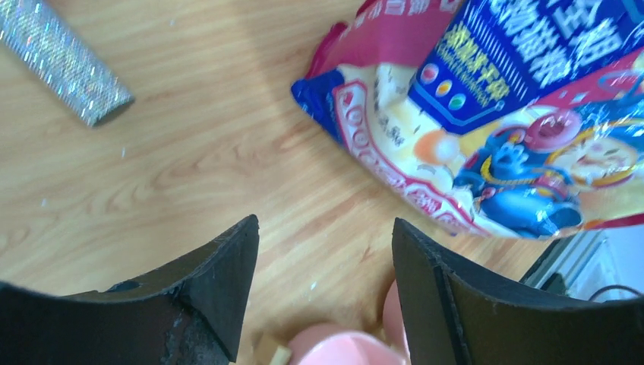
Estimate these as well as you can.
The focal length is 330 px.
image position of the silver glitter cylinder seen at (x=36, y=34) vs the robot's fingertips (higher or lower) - higher
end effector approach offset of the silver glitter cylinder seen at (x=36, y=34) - 5.3 inches
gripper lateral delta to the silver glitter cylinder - left by 7.7 inches
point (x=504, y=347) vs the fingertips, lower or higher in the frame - lower
